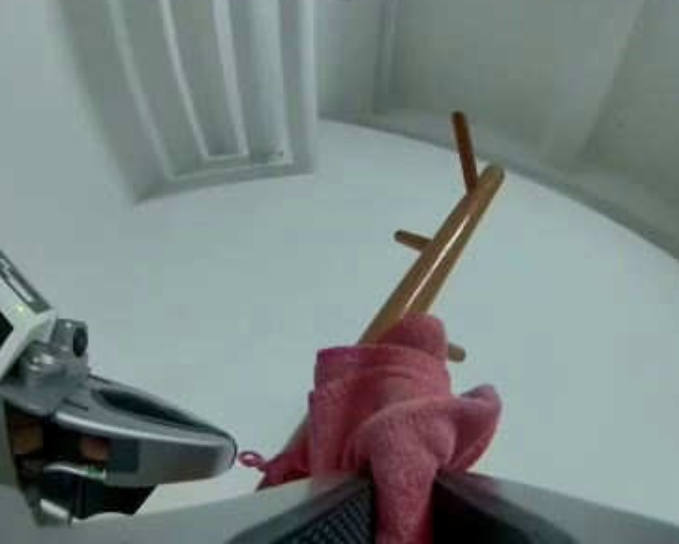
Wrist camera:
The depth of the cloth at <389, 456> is 8.3 cm.
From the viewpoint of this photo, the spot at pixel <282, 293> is 41.9 cm away.
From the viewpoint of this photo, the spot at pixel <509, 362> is 31.9 cm away.
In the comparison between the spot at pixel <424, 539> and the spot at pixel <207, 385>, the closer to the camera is the spot at pixel <424, 539>.
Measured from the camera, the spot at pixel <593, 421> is 24.6 cm away.
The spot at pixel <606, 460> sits 20.9 cm from the camera.
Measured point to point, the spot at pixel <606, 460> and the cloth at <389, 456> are 39.1 cm apart.
